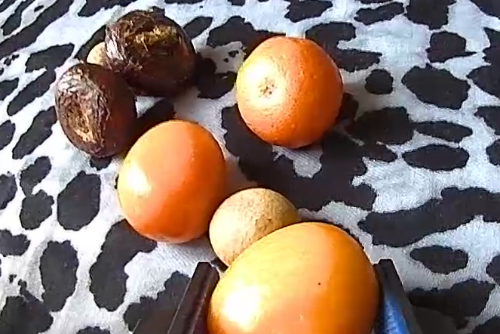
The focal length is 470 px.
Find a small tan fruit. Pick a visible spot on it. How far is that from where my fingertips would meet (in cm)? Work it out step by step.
Where the fingertips would meet: pixel (298, 283), depth: about 12.9 cm
Small tan fruit: pixel (250, 214), depth: about 13.3 cm
Ahead = object depth - fingertip depth = 13.3 - 12.9 = 0.4 cm
Right of the fingertips: about -1.4 cm
Down from the fingertips: about -2.0 cm
Distance = sqrt(ahead^2 + right^2 + down^2) = sqrt(0.4^2 + (-1.4)^2 + (-2.0)^2) = 2.5 cm
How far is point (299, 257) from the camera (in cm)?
10.0
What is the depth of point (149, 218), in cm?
14.2
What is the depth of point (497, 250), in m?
0.13
